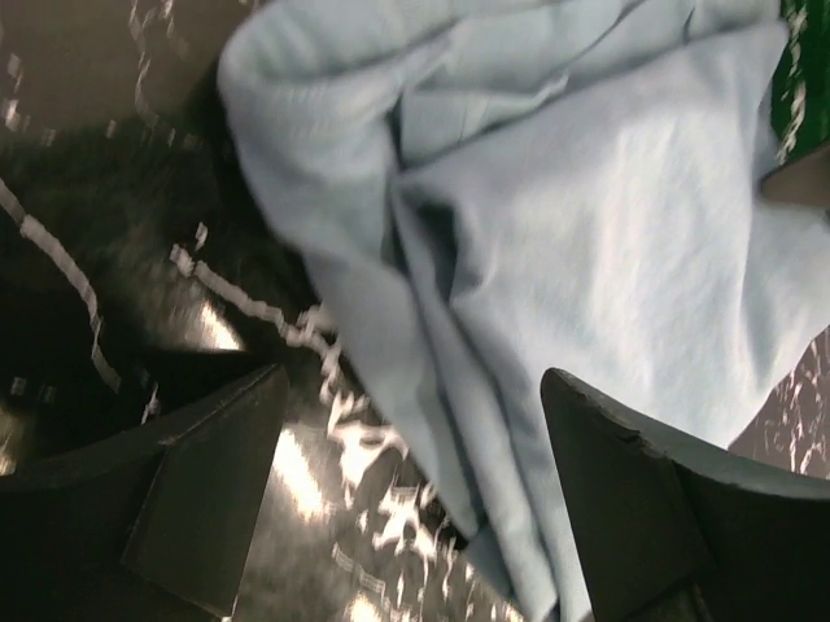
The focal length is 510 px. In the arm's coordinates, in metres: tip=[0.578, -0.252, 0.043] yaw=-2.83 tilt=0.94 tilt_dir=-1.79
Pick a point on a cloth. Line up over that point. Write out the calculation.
Cloth: pixel (509, 187)
Going straight down, the gripper lands at: (384, 372)
Offset right in the picture ≈ 0.016 m
Offset up in the picture ≈ 0.056 m
Picture right, in the arm's axes = (cos(yaw), sin(yaw)) = (cos(-2.83), sin(-2.83)) = (-0.952, -0.307)
Picture up, in the arm's axes = (-sin(yaw), cos(yaw)) = (0.307, -0.952)
Move = offset right × picture right + offset up × picture up = 0.016 × (-0.952, -0.307) + 0.056 × (0.307, -0.952) = (0.002, -0.058) m
Goal = tip + move = (0.578, -0.252) + (0.002, -0.058) = (0.580, -0.310) m
Distance to move = √(0.002² + (-0.058)²) = 0.058 m
Lined up before moving (within 0.02 m)? 0.058 ≥ 0.02, so no
